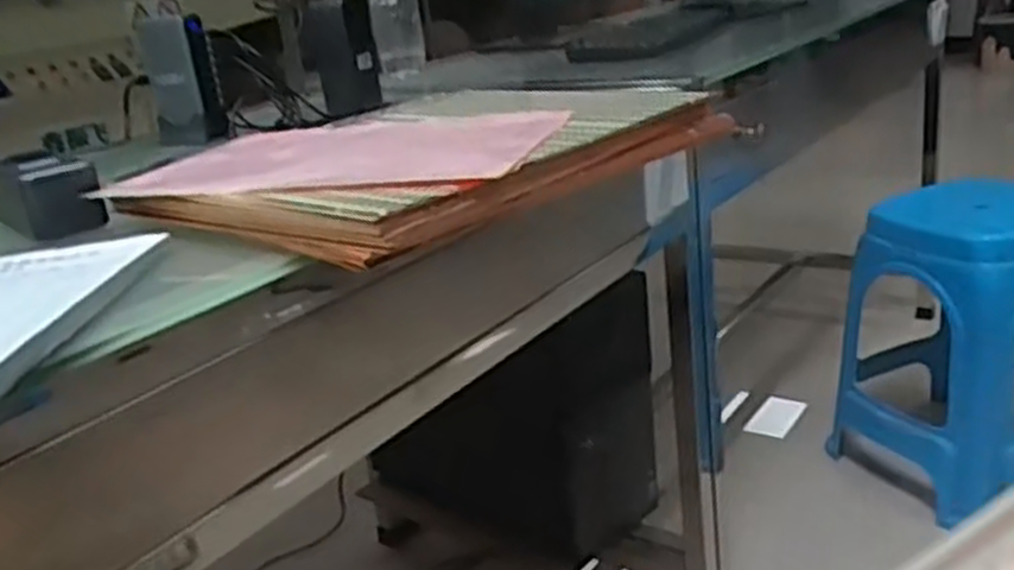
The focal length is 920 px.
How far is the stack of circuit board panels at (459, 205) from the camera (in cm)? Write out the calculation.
Endpoints: (113, 205), (727, 119)
True size: about 47.2 cm
Size in pixels = sqrt((727 - 113)^2 + (205 - 119)^2) = 620 px
Depth = focal length * true size / size in pixels = 920 * 47.2 / 620 = 70.0 cm
